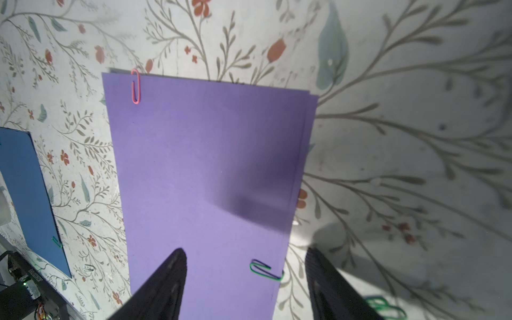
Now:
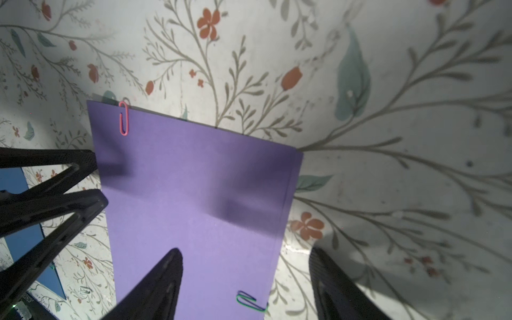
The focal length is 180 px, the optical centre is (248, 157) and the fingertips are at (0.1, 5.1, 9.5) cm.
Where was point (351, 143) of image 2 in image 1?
[331, 111]
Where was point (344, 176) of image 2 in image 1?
[326, 145]
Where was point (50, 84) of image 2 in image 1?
[61, 67]
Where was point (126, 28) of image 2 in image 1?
[129, 9]
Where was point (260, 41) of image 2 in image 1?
[248, 16]
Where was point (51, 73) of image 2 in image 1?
[63, 57]
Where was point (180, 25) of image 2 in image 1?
[177, 4]
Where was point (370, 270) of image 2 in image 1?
[350, 239]
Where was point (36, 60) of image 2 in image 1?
[50, 44]
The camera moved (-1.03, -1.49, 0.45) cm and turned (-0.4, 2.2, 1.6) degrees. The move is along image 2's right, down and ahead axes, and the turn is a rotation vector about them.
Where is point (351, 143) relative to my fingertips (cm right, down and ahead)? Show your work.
Same point in image 1: (331, 111)
Lens distortion: small
With the camera's turn undone = (331, 111) rotated by (0.4, -2.2, -1.6) degrees = (322, 108)
Disparity in y = 108 - 143 = -35 px
Pixels from centre = 108 - 157 = -49 px
Depth = (focal length * move down - pixels from centre * move ahead) / disparity = (180 * (-1.49) - (-49) * 0.45) / (-35) = (-268.2 - (-22.05)) / (-35) = -246.15 / (-35) = 7.0 cm
Right of the camera = (x - centre x) * depth / focal length = (351 - 248) * 7.0 / 180 = 4.0 cm
Down from the camera = (y - centre y) * depth / focal length = (143 - 157) * 7.0 / 180 = -0.5 cm
From the fingertips = (right, down, depth) - fingertips = (4.0, -0.5, 7.0) - (0.1, 5.1, 9.5) = (3.9, -5.6, -2.5) cm
Between the fingers? no
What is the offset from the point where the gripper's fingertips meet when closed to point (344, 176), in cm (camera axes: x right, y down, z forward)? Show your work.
Same point in image 1: (326, 145)
Lens distortion: small
With the camera's turn undone = (326, 145) rotated by (0.4, -2.2, -1.6) degrees = (318, 142)
Disparity in y = 142 - 176 = -34 px
Pixels from centre = 142 - 157 = -15 px
Depth = (focal length * move down - pixels from centre * move ahead) / disparity = (180 * (-1.49) - (-15) * 0.45) / (-34) = (-268.2 - (-6.75)) / (-34) = -261.45 / (-34) = 7.7 cm
Right of the camera = (x - centre x) * depth / focal length = (344 - 248) * 7.7 / 180 = 4.1 cm
Down from the camera = (y - centre y) * depth / focal length = (176 - 157) * 7.7 / 180 = 0.8 cm
From the fingertips = (right, down, depth) - fingertips = (4.1, 0.8, 7.7) - (0.1, 5.1, 9.5) = (4.0, -4.3, -1.8) cm
Between the fingers? no
